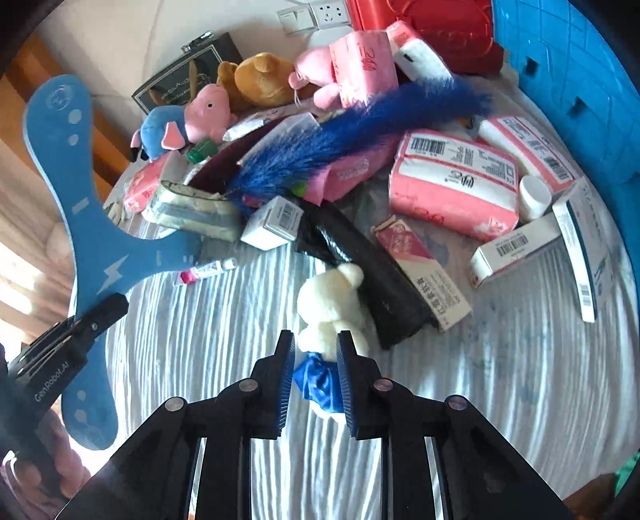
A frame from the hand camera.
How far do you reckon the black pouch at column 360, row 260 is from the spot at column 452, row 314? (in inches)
3.3 inches
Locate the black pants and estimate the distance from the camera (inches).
No black pants in this image
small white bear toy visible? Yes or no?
Yes
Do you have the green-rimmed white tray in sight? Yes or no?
No
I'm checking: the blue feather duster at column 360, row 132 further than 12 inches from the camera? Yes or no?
No
